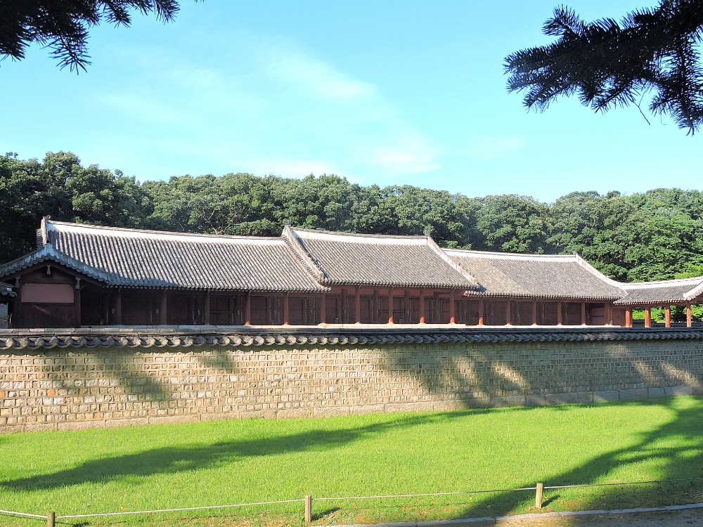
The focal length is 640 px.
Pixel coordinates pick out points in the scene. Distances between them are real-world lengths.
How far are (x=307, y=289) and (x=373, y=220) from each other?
25.8 metres

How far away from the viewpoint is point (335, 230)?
49812mm

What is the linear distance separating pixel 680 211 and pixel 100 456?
56.3 metres

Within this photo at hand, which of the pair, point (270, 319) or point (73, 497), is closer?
point (73, 497)

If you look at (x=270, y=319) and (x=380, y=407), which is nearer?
(x=380, y=407)

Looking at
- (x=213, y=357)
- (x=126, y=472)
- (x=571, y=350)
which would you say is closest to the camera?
(x=126, y=472)

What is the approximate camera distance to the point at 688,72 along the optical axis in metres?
5.03

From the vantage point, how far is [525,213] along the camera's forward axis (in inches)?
2184

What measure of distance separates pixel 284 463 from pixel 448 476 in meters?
2.70

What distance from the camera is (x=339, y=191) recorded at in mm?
49531

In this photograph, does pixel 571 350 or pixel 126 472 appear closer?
pixel 126 472

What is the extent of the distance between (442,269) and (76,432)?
20704mm

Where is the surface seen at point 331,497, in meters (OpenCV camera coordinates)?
(-0.25, 2.97, 8.05)

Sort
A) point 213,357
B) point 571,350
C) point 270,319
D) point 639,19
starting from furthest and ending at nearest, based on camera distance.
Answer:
1. point 270,319
2. point 571,350
3. point 213,357
4. point 639,19

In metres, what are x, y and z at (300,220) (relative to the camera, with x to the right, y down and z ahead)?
(-3.94, -3.35, 49.25)

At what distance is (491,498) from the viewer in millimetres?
8555

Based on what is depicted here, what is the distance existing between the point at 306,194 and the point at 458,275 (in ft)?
70.8

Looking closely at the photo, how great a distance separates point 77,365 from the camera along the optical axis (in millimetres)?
12953

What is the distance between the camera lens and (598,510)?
26.8ft

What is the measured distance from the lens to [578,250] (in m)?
51.4

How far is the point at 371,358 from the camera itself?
51.7 feet

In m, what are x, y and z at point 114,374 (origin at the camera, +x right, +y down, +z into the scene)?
(-4.94, 2.31, 13.29)

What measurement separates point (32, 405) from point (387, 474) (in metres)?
7.42
